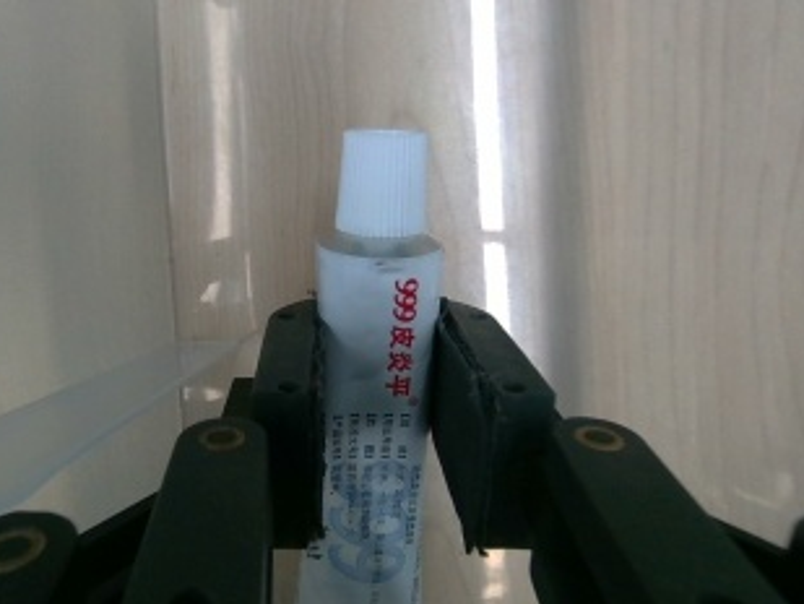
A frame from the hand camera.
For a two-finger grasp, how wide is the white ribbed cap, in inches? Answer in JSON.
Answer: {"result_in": 0.5}
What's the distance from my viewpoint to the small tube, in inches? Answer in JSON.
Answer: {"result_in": 3.5}
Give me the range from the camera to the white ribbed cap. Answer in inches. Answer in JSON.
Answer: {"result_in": 3.4}
